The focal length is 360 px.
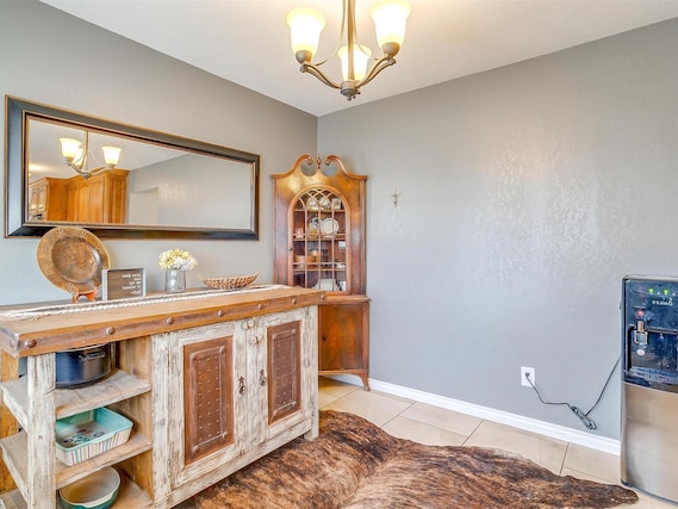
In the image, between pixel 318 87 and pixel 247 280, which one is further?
pixel 318 87

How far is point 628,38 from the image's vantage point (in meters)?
2.26

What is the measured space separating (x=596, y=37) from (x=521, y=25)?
0.55 m

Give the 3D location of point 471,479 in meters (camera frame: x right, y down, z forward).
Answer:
(0.73, 1.24, 2.02)

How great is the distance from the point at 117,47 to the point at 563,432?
12.4 feet

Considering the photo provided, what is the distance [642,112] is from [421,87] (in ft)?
4.83

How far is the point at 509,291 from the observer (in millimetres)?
2663

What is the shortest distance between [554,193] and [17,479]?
10.5ft

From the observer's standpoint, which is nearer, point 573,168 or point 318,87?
point 573,168

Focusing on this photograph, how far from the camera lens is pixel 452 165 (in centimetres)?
287

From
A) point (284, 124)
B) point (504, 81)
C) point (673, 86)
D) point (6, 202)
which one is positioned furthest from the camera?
point (284, 124)

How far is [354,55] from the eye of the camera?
1770 millimetres

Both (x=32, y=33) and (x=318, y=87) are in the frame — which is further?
(x=318, y=87)

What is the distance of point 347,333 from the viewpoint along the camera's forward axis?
3220mm

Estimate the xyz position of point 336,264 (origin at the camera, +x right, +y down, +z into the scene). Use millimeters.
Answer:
(-24, 88, 3321)

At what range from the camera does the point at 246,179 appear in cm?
297

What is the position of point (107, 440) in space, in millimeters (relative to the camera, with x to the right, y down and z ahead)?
(-966, 776, 1486)

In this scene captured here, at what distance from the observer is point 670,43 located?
215cm

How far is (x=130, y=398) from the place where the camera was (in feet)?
5.52

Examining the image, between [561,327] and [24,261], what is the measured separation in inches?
127

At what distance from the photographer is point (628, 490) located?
1965mm

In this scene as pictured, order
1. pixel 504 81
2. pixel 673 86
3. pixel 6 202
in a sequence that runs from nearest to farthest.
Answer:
pixel 6 202 → pixel 673 86 → pixel 504 81

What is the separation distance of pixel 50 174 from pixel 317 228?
1953mm
